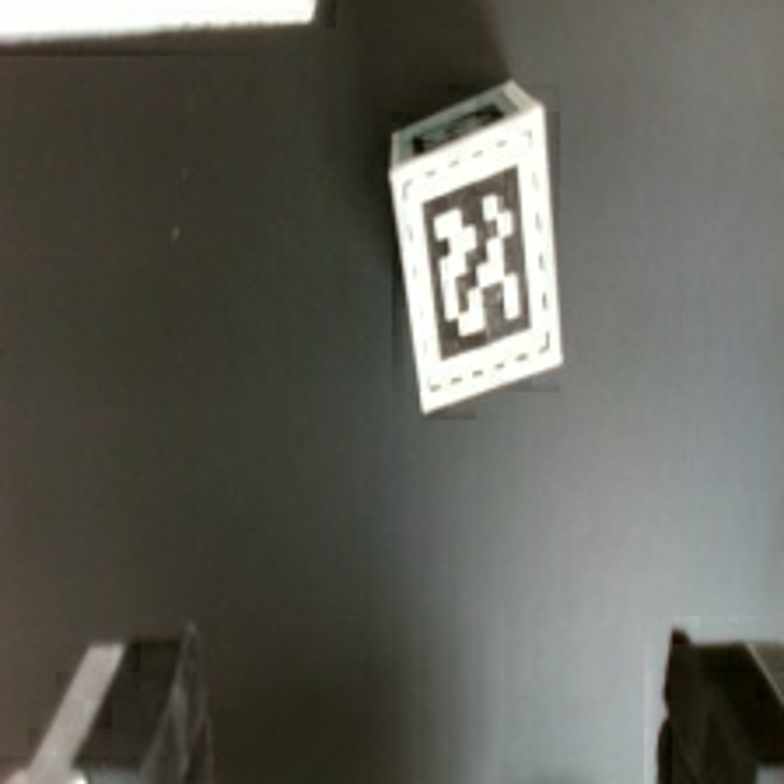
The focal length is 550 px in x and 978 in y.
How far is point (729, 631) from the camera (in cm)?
16.8
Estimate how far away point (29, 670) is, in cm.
17.2
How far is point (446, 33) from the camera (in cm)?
13.3
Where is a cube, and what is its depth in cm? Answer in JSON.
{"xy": [470, 180], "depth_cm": 11.1}
